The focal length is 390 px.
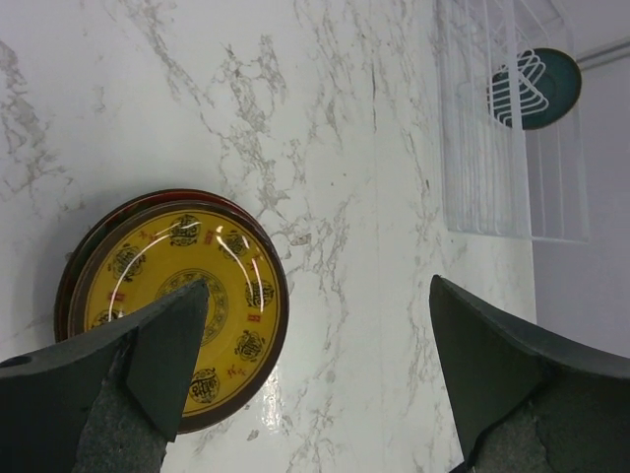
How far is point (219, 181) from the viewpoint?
0.30 meters

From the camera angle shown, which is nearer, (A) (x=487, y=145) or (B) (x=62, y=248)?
(B) (x=62, y=248)

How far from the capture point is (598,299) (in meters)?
0.76

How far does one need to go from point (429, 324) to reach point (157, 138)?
15.26 inches

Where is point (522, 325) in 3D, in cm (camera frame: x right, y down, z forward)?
(5.0, 2.2, 9.5)

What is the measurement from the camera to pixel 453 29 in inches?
23.87

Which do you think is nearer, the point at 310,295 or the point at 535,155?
the point at 310,295

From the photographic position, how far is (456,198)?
0.57 metres

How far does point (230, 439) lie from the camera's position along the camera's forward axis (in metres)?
0.29

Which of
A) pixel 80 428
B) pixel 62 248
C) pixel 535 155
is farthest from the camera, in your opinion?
pixel 535 155

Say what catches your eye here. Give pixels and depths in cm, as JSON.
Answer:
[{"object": "gold plate", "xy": [220, 281], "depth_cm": 28.3}]

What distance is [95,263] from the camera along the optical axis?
21.8 cm

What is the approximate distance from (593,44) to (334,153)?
2.311 ft

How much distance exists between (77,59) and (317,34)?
0.23 m

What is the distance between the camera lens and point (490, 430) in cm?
9.5

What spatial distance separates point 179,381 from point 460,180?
548 millimetres

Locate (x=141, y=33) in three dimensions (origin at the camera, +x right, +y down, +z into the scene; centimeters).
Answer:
(-12.6, -14.4, 26.7)

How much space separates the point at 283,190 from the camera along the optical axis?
0.34 meters
